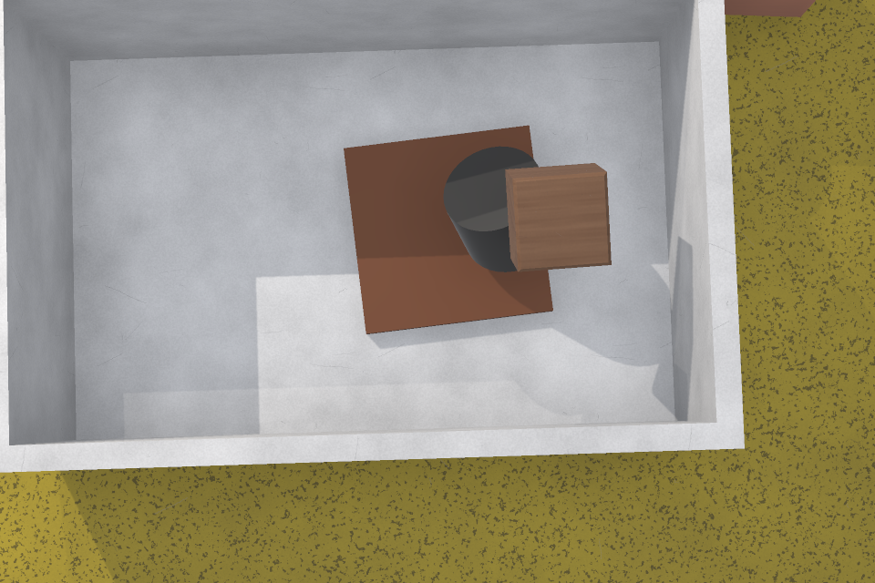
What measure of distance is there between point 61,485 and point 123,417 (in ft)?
0.142

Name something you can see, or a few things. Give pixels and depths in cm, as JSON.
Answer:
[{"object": "tile", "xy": [424, 240], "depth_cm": 75.8}]

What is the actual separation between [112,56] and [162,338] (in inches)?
5.30

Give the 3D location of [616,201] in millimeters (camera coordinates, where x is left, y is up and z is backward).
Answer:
(-84, 42, -766)

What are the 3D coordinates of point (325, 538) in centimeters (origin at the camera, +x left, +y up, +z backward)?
(5.2, -11.5, -75.8)

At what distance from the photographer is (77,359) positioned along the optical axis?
2.500 feet

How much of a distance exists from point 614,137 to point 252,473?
0.232 meters

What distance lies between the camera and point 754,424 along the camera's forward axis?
76.1cm

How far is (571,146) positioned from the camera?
30.24 inches

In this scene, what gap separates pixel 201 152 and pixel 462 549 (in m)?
0.223

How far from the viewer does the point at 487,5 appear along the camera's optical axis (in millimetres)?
691

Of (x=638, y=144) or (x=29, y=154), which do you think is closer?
(x=29, y=154)

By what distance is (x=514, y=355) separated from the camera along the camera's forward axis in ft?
2.497

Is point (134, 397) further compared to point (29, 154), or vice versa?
point (134, 397)

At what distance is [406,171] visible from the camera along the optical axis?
0.760 m

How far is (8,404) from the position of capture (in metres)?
0.644

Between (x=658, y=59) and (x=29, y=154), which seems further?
(x=658, y=59)

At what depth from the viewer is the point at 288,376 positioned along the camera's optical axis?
2.496 feet
